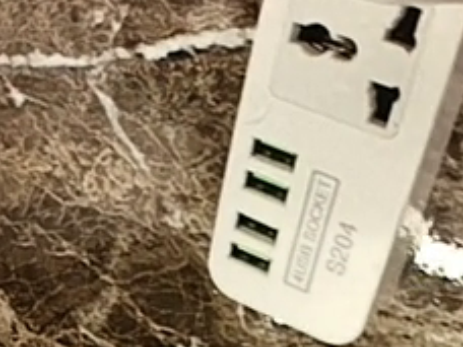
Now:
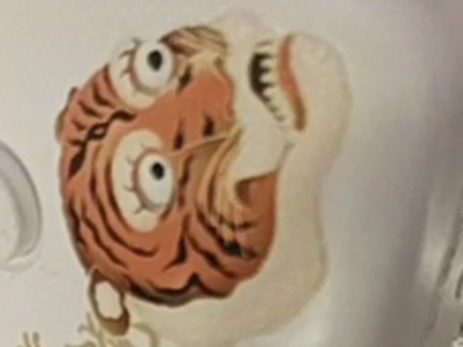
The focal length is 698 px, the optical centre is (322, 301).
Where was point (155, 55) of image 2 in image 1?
out of view
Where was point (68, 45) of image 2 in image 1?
out of view
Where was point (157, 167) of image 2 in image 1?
out of view
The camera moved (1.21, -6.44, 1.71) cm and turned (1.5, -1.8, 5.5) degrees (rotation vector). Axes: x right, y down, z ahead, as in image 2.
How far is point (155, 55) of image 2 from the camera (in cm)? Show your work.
Same point in image 1: out of view, so can't triangulate
Depth ≈ 5.2 cm
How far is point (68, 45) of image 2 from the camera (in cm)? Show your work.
Same point in image 1: out of view, so can't triangulate
Depth ≈ 5.5 cm
